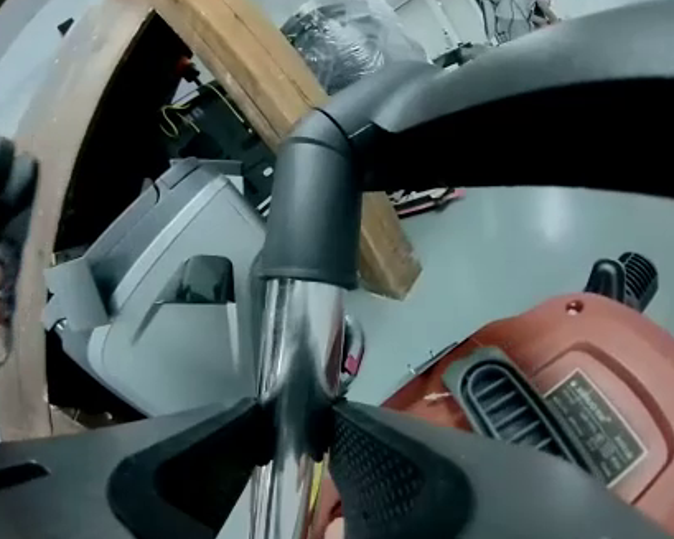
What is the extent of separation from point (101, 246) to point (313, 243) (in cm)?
46.3

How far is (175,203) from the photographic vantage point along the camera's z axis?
37.5cm

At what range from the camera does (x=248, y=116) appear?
582 mm

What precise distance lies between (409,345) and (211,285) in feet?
1.79

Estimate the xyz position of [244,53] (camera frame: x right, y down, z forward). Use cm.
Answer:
(-18.8, -49.2, 43.3)

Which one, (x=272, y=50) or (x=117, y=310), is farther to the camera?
(x=272, y=50)

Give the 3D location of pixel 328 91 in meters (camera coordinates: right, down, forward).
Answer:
(-0.013, -0.764, 0.946)

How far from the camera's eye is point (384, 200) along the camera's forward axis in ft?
2.39

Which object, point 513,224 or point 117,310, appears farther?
point 513,224

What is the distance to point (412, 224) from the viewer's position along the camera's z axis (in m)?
1.13

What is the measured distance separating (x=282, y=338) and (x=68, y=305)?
490 millimetres

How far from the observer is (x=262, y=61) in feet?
1.51

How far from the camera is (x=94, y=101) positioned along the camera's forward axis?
0.35 meters

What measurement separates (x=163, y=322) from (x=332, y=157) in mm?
451

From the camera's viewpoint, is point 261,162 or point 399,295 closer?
point 399,295

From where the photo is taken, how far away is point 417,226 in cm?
110.5

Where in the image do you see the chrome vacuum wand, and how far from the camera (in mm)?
(290, 343), 95 mm

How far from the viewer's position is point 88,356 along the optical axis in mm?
332
